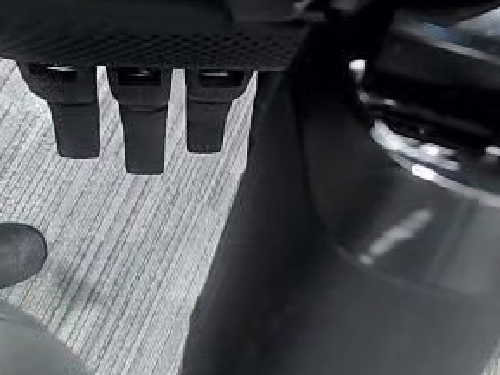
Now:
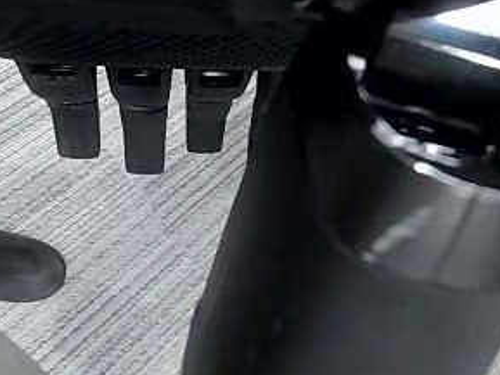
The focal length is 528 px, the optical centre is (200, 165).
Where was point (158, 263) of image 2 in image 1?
[135, 197]
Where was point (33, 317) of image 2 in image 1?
[39, 292]
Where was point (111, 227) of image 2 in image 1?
[75, 182]
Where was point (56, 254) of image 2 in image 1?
[32, 228]
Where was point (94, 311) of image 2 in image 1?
[94, 264]
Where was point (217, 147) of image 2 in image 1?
on the gripper
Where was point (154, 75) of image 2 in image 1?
on the gripper
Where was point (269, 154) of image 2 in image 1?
on the gripper
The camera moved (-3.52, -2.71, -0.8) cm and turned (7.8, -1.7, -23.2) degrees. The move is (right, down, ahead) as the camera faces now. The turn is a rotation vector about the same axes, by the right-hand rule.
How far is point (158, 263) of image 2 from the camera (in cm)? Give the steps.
Same point in image 1: (135, 197)
Lens distortion: small
With the camera's turn undone = (135, 197) rotated by (-7.8, 1.7, 23.2) degrees = (128, 242)
Parallax in x = 128 - 158 = -30 px
Pixels from centre = 128 - 200 = -72 px
Depth = (focal length * move right - pixels from centre * move ahead) / parallax = (528 * (-3.52) - (-72) * (-0.8)) / (-30) = (-1858.56 - 57.6) / (-30) = -1916.16 / (-30) = 63.9 cm
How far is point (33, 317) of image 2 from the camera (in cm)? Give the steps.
Same point in image 1: (39, 292)
Lens distortion: small
With the camera's turn undone = (39, 292) rotated by (-7.8, 1.7, 23.2) degrees = (-2, 293)
Parallax in x = -2 - 33 = -35 px
Pixels from centre = -2 - 200 = -202 px
Depth = (focal length * move right - pixels from centre * move ahead) / parallax = (528 * (-3.52) - (-202) * (-0.8)) / (-35) = (-1858.56 - 161.6) / (-35) = -2020.16 / (-35) = 57.7 cm
